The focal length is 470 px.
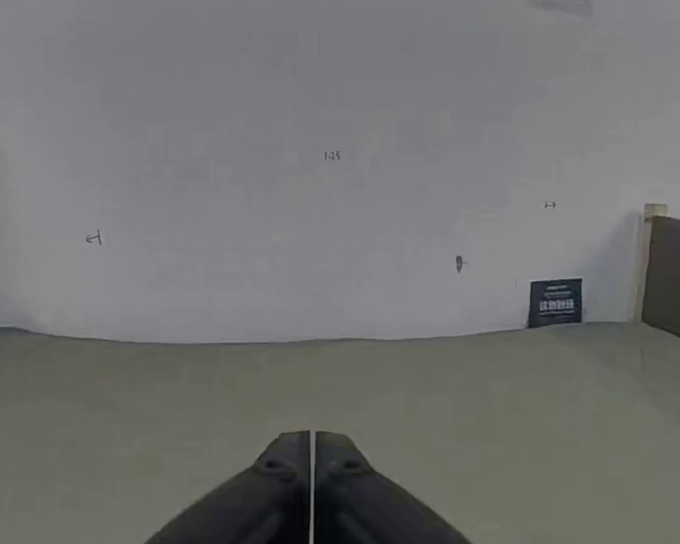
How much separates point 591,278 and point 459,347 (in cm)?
49.8

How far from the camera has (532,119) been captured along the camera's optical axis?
3.729 feet

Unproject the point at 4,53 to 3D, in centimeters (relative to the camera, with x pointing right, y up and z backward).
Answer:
(-93.7, 60.1, -97.6)

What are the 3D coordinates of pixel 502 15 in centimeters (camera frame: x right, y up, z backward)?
(44.3, 67.7, -106.9)

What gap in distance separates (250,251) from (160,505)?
70.8cm

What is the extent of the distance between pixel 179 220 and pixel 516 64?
3.198ft

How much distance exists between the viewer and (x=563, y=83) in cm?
112.1

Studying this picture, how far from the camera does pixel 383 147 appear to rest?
1.123 m

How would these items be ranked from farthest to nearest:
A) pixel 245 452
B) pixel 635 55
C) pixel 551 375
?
pixel 635 55, pixel 551 375, pixel 245 452

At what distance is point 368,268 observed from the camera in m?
1.181

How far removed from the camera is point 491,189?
45.99 inches

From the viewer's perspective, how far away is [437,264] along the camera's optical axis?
3.919 feet

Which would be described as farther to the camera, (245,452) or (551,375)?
(551,375)

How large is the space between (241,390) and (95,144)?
73.2 centimetres

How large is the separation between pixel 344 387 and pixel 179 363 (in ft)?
1.268

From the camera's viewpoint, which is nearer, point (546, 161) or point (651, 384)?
point (651, 384)

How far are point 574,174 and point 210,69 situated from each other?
101.3 centimetres

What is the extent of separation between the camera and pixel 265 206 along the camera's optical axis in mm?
1130

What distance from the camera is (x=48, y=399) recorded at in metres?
0.788

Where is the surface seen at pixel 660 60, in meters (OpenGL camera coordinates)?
(0.996, 0.629, -1.111)

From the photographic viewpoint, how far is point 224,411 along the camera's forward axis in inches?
31.94

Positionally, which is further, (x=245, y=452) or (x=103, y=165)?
(x=103, y=165)

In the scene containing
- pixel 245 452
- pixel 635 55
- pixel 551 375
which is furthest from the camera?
pixel 635 55
